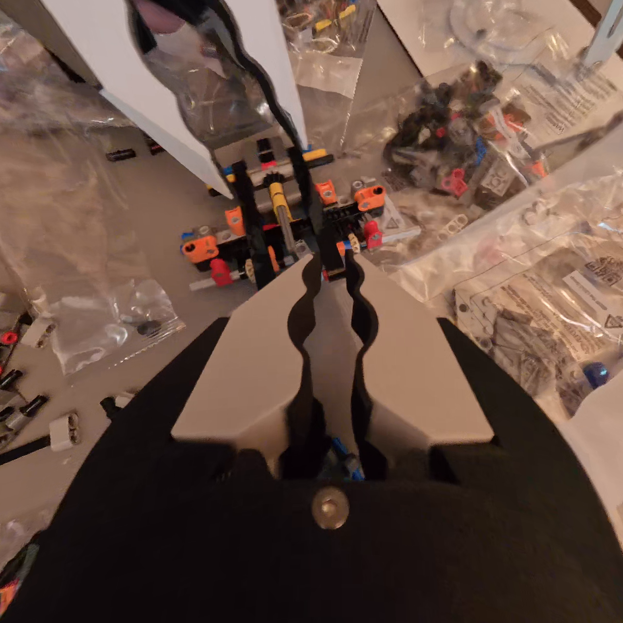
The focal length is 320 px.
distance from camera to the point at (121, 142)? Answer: The estimated depth of the point at (121, 142) from the camera is 21.1 cm.
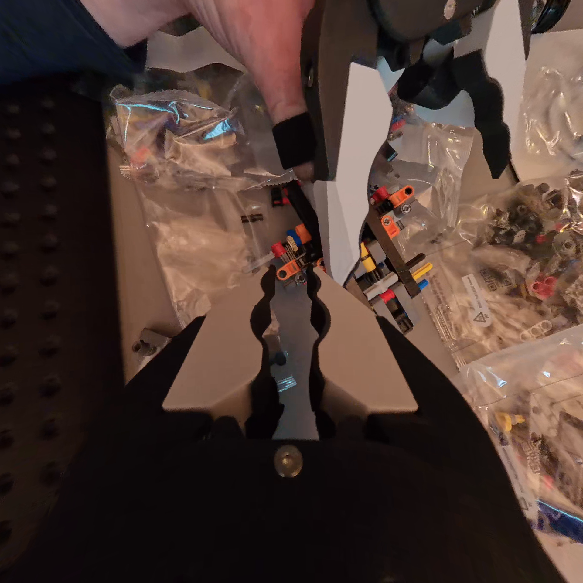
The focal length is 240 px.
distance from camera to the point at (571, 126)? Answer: The estimated depth of the point at (571, 126) from the camera is 20.5 cm.
